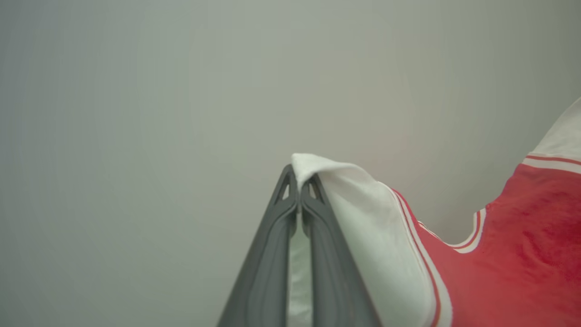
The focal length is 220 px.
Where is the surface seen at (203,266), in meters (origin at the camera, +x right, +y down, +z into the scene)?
(-0.116, 0.149, 0.293)

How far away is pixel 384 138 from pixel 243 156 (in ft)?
0.66

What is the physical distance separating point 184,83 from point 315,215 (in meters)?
0.26

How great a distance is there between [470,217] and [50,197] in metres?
0.60

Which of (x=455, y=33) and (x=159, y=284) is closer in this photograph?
(x=159, y=284)

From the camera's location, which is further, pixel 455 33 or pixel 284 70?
pixel 455 33

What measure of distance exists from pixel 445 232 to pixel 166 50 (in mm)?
484

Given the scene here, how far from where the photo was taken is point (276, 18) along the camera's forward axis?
11.02 inches

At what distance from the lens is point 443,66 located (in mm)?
324

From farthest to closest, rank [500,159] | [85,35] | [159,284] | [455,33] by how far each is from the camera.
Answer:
[500,159]
[455,33]
[159,284]
[85,35]

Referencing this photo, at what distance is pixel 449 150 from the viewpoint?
0.34 meters

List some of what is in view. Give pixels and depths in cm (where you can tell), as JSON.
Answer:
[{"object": "garment", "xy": [508, 254]}, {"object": "plain pale wall", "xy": [181, 91], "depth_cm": 27.1}]

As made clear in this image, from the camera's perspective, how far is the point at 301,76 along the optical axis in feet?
0.96

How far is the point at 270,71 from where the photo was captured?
285 millimetres

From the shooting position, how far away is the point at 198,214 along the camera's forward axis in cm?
28.5

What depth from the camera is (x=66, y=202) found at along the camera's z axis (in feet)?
0.85

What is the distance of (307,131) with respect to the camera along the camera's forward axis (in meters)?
0.30

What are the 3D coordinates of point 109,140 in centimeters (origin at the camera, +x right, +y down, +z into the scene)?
(-21.8, -1.9, 26.1)
